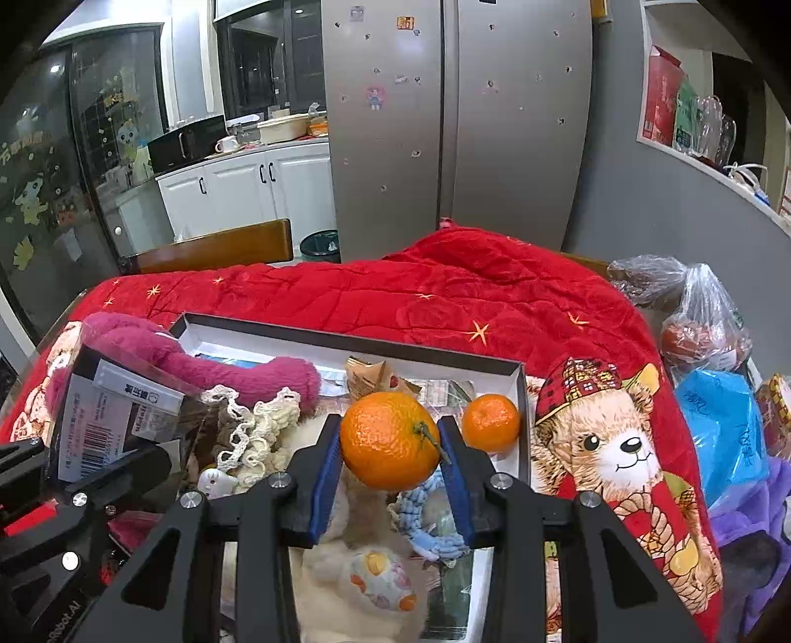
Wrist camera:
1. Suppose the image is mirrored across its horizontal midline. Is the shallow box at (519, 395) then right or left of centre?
Right.
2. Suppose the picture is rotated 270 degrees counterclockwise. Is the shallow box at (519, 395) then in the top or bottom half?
Bottom.
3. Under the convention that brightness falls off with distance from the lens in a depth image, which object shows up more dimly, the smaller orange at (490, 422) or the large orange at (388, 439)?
The smaller orange.
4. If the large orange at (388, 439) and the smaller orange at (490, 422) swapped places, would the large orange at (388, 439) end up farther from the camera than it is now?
Yes.
